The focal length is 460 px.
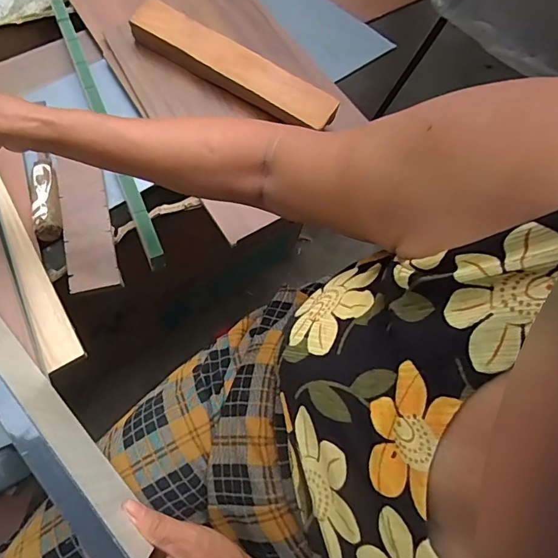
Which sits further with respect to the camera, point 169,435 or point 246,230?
point 246,230

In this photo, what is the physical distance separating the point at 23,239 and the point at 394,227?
0.423 m

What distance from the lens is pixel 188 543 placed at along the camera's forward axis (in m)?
0.336

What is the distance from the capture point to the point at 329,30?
70.6cm

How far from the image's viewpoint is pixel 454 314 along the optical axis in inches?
9.55

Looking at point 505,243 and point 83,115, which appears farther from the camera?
point 83,115

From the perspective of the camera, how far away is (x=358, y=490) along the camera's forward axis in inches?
11.05

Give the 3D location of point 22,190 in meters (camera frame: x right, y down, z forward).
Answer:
(-0.321, -0.111, 0.520)

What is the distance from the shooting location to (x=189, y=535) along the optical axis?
34.0 centimetres

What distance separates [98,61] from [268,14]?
26.9 cm

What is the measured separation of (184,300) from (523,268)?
910 millimetres

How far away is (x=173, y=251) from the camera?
1005 mm

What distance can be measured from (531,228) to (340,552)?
0.209 meters

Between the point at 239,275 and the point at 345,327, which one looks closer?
the point at 345,327

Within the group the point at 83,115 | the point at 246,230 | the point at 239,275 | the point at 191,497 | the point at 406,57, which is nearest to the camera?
the point at 83,115

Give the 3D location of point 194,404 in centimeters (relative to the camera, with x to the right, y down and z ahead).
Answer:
(-8.6, 11.9, 44.2)

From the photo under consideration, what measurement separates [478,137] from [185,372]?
0.358 m

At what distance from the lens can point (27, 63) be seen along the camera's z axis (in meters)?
0.624

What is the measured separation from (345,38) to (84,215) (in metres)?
0.477

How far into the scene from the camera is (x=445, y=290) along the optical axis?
244 millimetres

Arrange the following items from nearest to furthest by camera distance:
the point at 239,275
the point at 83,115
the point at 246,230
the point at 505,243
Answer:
the point at 505,243 → the point at 83,115 → the point at 246,230 → the point at 239,275

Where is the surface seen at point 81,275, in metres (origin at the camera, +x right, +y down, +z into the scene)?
(-0.233, -0.004, 0.505)

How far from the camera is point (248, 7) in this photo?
0.676 meters
